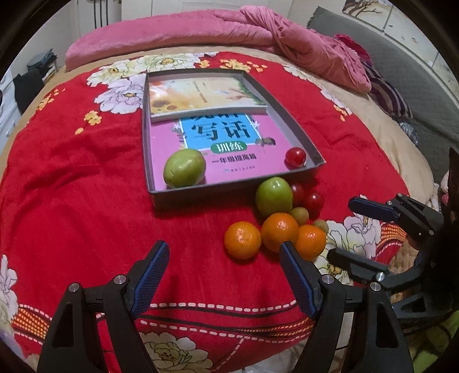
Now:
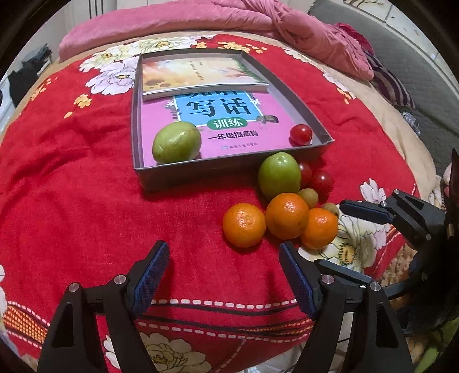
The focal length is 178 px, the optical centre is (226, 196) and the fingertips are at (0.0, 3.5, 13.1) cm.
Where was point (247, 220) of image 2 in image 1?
[244, 236]
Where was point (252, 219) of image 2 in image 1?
[249, 235]
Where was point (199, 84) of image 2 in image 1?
[203, 108]
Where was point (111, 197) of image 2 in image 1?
[126, 215]
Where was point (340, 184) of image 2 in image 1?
[331, 202]
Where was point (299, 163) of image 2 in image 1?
[292, 185]
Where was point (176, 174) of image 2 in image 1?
[185, 197]
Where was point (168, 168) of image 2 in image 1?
[178, 192]
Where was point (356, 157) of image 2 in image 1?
[349, 174]
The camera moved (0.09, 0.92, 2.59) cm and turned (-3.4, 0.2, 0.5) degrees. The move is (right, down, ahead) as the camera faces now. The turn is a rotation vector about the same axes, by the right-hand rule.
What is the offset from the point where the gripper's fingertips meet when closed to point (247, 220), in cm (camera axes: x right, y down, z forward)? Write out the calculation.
Same point in image 1: (244, 236)
Lens distortion: small
Corrected for the turn = (244, 236) rotated by (3.4, -0.2, -0.5) degrees = (243, 225)
Shift in y = 225 − 220 = 5 px, too small to triangulate
Depth by eye ≈ 14.2 cm
Right of the camera = (x − centre x) × depth ÷ focal length = (247 − 226) × 14.2 ÷ 178 = 1.7 cm
Down from the camera = (y − centre y) × depth ÷ focal length = (220 − 196) × 14.2 ÷ 178 = 1.9 cm
Offset = (right, down, depth) − fingertips = (1.7, 1.9, 14.2) − (0.0, 3.5, 13.1) = (1.7, -1.6, 1.1) cm
Between the fingers? maybe
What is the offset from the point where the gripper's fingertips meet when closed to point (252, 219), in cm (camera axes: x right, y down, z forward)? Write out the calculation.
Same point in image 1: (249, 235)
Lens distortion: small
Corrected for the turn = (249, 235) rotated by (3.4, -0.2, -0.5) degrees = (248, 224)
Shift in y = 224 − 219 = 5 px, too small to triangulate
Depth by eye ≈ 14.2 cm
Right of the camera = (x − centre x) × depth ÷ focal length = (252 − 226) × 14.2 ÷ 178 = 2.1 cm
Down from the camera = (y − centre y) × depth ÷ focal length = (219 − 196) × 14.2 ÷ 178 = 1.8 cm
Offset = (right, down, depth) − fingertips = (2.1, 1.8, 14.2) − (0.0, 3.5, 13.1) = (2.1, -1.7, 1.1) cm
Between the fingers? no
